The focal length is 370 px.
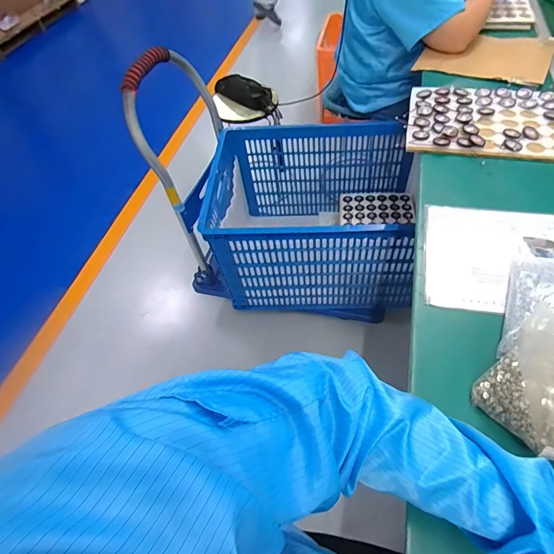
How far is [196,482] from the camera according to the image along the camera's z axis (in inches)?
8.07

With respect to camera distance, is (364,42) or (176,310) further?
(176,310)

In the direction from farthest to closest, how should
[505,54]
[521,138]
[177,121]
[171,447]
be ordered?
[177,121] > [505,54] > [521,138] > [171,447]

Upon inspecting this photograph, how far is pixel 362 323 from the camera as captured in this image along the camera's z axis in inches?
49.55

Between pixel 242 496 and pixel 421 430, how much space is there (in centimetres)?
17.4

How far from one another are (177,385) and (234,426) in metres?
0.068

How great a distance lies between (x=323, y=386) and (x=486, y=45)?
1.088m

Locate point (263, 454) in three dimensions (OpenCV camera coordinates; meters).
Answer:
(-0.009, 0.117, 0.240)

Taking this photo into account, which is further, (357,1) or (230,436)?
(357,1)

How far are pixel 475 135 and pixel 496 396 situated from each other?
551 millimetres

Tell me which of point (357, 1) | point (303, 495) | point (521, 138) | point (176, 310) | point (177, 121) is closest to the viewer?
point (303, 495)

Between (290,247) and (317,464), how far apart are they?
0.765 m

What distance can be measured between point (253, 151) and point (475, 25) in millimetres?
713

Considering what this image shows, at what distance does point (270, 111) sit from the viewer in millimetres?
1461

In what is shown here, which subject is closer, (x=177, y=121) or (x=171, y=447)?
(x=171, y=447)

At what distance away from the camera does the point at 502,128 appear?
28.68 inches

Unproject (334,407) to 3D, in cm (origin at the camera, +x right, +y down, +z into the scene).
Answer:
(5.0, 11.1, 30.8)

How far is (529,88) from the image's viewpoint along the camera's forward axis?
2.608ft

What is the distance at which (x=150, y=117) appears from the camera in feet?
6.034

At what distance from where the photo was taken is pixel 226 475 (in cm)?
21.3

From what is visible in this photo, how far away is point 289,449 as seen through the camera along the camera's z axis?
26.3 cm

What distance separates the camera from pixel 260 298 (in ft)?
3.931

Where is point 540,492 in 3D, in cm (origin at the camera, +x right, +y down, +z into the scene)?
(19.7, 16.1, 25.7)
